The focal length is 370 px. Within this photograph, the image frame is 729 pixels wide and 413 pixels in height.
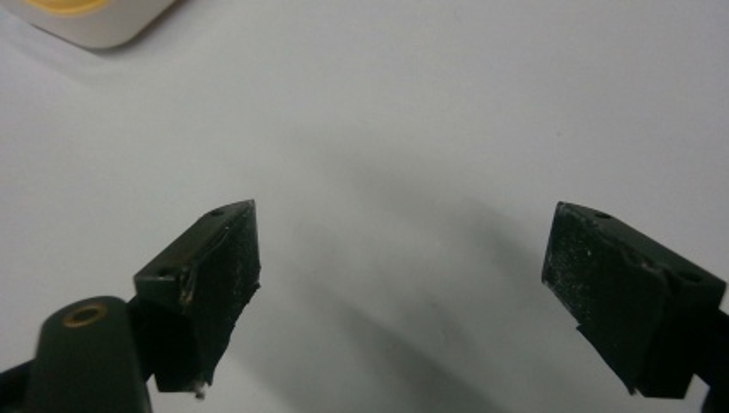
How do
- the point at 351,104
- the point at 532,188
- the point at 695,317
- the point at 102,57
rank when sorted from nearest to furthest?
the point at 695,317, the point at 532,188, the point at 351,104, the point at 102,57

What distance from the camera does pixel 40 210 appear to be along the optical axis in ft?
0.543

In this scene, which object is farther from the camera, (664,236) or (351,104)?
(351,104)

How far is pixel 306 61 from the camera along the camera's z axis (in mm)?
197

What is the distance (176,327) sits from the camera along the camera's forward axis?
66mm

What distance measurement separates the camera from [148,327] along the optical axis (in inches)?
2.59

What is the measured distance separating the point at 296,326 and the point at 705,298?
115 millimetres

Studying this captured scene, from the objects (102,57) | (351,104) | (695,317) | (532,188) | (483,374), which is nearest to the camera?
(695,317)

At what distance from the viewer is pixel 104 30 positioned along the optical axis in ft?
0.615

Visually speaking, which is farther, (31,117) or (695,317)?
(31,117)

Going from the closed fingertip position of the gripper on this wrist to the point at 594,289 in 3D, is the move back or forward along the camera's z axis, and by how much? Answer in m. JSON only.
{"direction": "back", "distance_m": 0.033}

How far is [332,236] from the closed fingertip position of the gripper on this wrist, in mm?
46

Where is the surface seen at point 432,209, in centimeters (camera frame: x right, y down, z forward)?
(2.9, 0.1, 15.6)

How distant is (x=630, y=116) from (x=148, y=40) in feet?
0.835

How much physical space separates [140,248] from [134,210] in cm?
1.9

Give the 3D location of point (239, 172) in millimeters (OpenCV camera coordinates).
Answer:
(-56, -16, 169)

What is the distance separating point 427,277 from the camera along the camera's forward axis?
14.3 cm

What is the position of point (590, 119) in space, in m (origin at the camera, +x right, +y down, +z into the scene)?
(0.105, -0.041, 0.171)

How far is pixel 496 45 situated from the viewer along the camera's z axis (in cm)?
19.5

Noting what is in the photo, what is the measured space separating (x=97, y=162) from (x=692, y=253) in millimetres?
257

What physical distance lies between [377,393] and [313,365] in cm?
2.4

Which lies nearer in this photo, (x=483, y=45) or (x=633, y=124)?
(x=633, y=124)

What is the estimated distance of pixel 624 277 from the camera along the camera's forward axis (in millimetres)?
71

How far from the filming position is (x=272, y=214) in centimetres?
15.8

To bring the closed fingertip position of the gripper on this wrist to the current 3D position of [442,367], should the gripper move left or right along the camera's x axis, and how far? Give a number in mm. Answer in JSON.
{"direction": "right", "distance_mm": 19}

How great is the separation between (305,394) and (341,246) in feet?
0.180

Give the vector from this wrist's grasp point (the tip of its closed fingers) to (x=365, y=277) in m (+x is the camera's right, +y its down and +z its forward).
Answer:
(-0.008, 0.019, 0.032)
